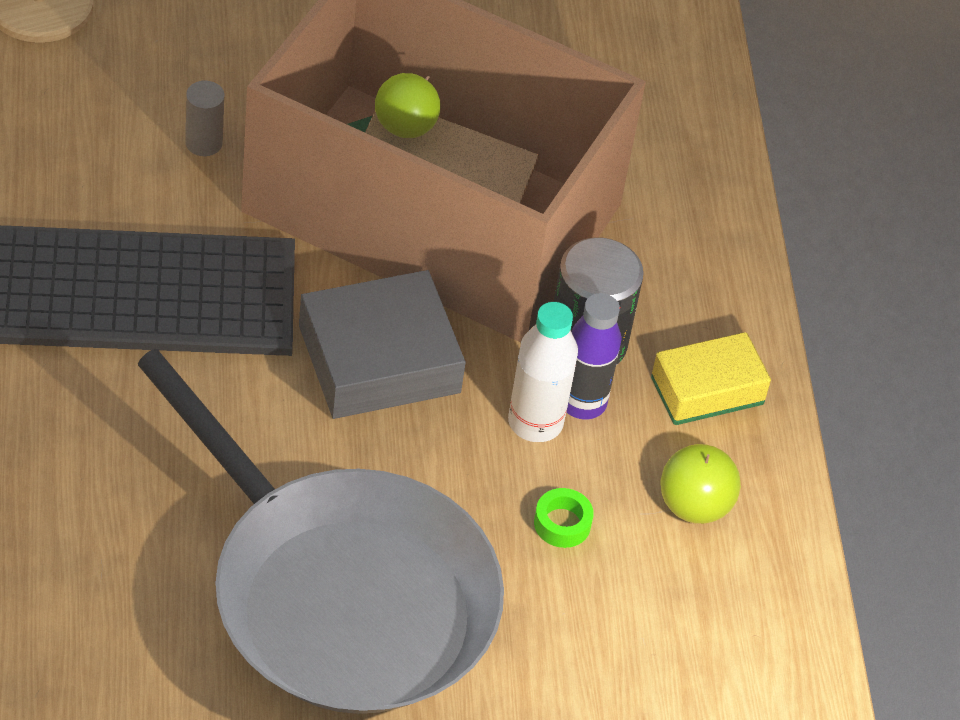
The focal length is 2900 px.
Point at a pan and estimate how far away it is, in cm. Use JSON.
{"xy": [347, 577], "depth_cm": 245.9}
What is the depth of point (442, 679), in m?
2.39
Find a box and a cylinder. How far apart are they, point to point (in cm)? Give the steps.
Box: at (381, 344), depth ≈ 256.3 cm
Cylinder: at (204, 118), depth ≈ 270.0 cm
Offset across the image ≈ 27.1 cm
Depth offset = 270.0 − 256.3 = 13.7 cm
Straight-line distance = √(offset across the image² + depth offset²) = √(27.1² + 13.7²) = 30.4 cm
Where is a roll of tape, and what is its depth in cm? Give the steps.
Location: (566, 503)
Edges: (557, 546), (569, 489)
Span in pixels = √((569 − 557)² + (546 − 489)²) = 58 px
Physical span ≈ 5.3 cm
Distance from the camera = focal length × physical span ÷ span in pixels = 2900 × 5.3 ÷ 58 = 265.0 cm
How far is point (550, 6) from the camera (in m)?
2.91
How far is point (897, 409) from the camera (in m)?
3.59
